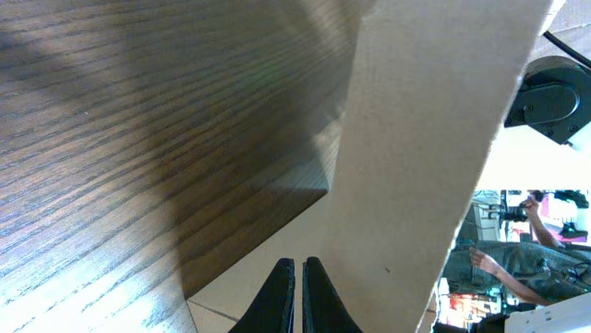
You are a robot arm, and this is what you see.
farther one between the point at (56,145) and the point at (130,196) ... The point at (130,196).
range the point at (181,121) to the point at (206,187) ... 5 centimetres.
the point at (206,187) distance to camera ... 21 centimetres.
